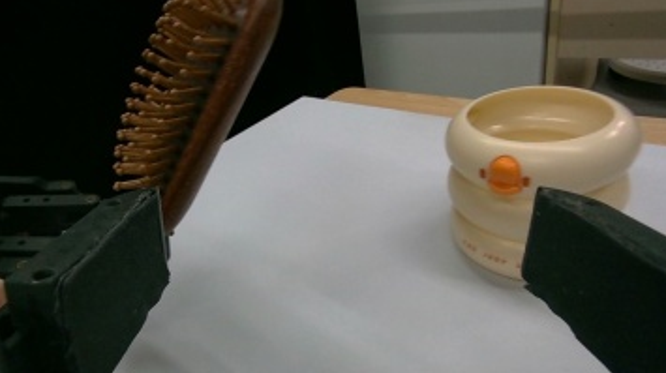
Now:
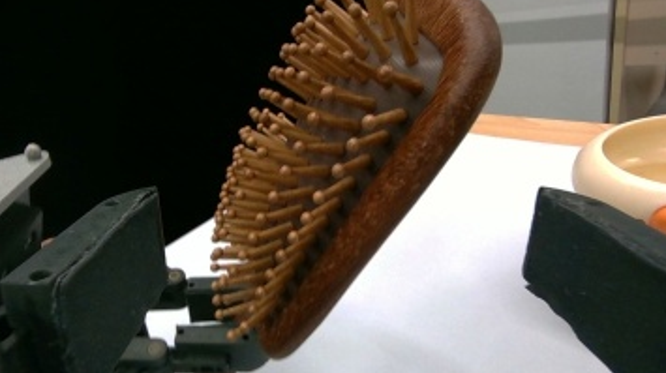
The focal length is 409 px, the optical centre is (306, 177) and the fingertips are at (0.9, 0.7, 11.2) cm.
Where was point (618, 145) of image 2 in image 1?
[487, 112]
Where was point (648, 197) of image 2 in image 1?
[488, 150]
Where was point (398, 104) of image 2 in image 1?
[223, 37]
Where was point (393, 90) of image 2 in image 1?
[222, 28]
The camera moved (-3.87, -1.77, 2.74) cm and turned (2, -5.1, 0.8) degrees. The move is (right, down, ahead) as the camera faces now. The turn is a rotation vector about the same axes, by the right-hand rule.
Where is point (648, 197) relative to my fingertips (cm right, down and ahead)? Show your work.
Match in image 1: (488, 150)
Lens distortion: small
Corrected for the turn = (488, 150) rotated by (-2, 5.1, -0.8) degrees = (533, 161)
Shift in x = 533 - 648 = -115 px
Pixels from centre = 533 - 306 = 227 px
Depth = (focal length * move right - pixels from centre * move ahead) / shift = (409 * (-3.87) - 227 * 2.74) / (-115) = (-1582.83 - 621.98) / (-115) = -2204.81 / (-115) = 19.2 cm
Right of the camera = (x - centre x) * depth / focal length = (648 - 306) * 19.2 / 409 = 16.1 cm
Down from the camera = (y - centre y) * depth / focal length = (197 - 177) * 19.2 / 409 = 0.9 cm
From the fingertips = (right, down, depth) - fingertips = (16.1, 0.9, 19.2) - (0.9, 0.7, 11.2) = (15.2, 0.2, 8.0) cm
Between the fingers? no
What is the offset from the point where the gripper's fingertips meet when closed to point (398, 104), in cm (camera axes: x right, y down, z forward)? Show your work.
Match in image 1: (223, 37)
Lens distortion: small
Corrected for the turn = (223, 37) rotated by (-2, 5.1, -0.8) degrees = (259, 55)
Shift in x = 259 - 398 = -139 px
Pixels from centre = 259 - 306 = -47 px
Depth = (focal length * move right - pixels from centre * move ahead) / shift = (409 * (-3.87) - (-47) * 2.74) / (-139) = (-1582.83 - (-128.78)) / (-139) = -1454.05 / (-139) = 10.5 cm
Right of the camera = (x - centre x) * depth / focal length = (398 - 306) * 10.5 / 409 = 2.4 cm
Down from the camera = (y - centre y) * depth / focal length = (104 - 177) * 10.5 / 409 = -1.9 cm
From the fingertips = (right, down, depth) - fingertips = (2.4, -1.9, 10.5) - (0.9, 0.7, 11.2) = (1.5, -2.6, -0.7) cm
Between the fingers? no
